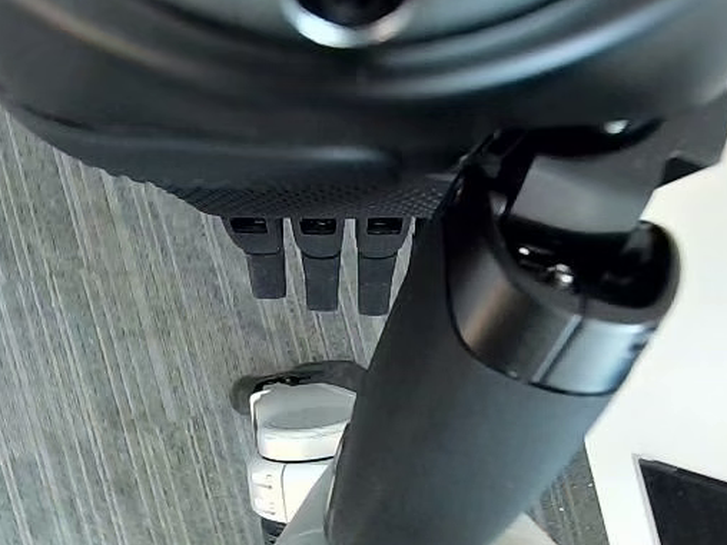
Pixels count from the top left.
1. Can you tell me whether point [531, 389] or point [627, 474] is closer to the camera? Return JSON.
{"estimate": "point [531, 389]"}
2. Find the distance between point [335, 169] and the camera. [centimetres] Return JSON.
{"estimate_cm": 6.0}
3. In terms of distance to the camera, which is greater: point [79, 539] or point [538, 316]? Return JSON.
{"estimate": "point [79, 539]"}
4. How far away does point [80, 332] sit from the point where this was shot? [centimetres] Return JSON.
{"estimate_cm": 56.5}
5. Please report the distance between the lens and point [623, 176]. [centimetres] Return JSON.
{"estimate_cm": 5.5}
